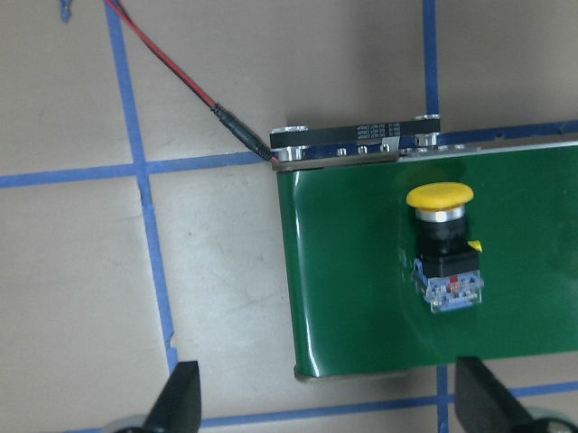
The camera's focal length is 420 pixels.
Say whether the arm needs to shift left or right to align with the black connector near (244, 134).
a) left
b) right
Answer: a)
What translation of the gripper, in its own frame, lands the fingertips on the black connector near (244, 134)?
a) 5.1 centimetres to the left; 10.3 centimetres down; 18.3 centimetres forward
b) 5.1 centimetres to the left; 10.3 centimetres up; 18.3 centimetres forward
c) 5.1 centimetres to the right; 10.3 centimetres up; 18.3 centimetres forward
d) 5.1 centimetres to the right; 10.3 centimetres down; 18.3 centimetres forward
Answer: b)
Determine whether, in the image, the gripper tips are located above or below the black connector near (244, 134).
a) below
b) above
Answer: a)
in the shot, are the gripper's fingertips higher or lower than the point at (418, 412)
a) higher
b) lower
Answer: a)
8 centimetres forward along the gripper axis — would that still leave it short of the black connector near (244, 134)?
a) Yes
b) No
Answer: a)
